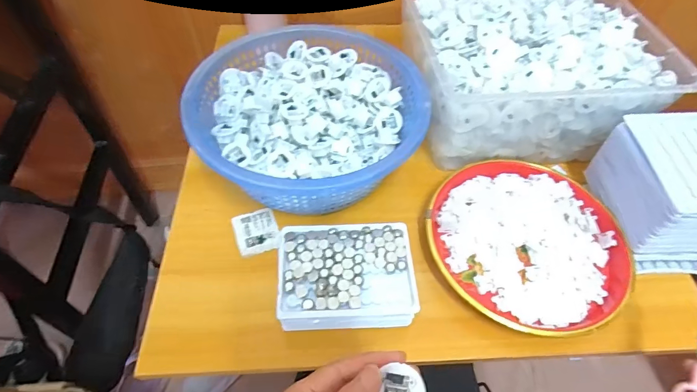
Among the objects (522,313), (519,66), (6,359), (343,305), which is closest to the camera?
(343,305)

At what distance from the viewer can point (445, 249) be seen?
0.459 meters

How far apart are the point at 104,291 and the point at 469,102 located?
2.113 feet

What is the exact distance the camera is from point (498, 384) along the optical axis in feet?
2.748

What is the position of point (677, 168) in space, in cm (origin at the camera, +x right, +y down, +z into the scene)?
(33.4, -2.8, 40.8)

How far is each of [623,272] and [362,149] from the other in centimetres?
32.7

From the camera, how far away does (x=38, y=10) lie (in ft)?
2.103

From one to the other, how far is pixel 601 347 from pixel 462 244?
0.549 feet

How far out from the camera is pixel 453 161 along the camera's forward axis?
52.5cm

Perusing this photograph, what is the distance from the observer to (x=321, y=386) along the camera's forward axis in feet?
0.842

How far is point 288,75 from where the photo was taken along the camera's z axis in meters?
0.505

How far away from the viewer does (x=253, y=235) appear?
1.534 feet

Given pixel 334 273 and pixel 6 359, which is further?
pixel 6 359

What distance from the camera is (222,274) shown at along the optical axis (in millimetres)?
432

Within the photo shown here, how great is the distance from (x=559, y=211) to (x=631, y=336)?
149mm

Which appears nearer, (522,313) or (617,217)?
(522,313)

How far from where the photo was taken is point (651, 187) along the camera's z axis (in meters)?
0.403

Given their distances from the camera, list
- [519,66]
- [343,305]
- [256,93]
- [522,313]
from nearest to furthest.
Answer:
[343,305] < [522,313] < [519,66] < [256,93]

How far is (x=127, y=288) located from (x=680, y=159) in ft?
2.671

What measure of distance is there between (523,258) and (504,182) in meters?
0.105

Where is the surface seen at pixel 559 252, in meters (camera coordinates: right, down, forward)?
(0.241, 0.064, 0.458)

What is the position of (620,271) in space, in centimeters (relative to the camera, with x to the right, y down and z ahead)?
(29.9, 8.3, 44.0)

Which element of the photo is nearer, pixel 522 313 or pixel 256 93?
pixel 522 313
